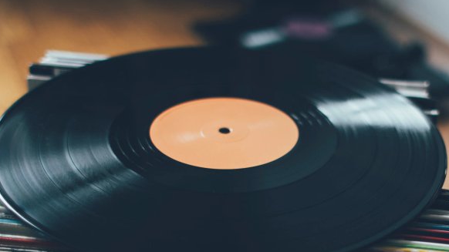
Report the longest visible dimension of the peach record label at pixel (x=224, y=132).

I'd say 102 millimetres.

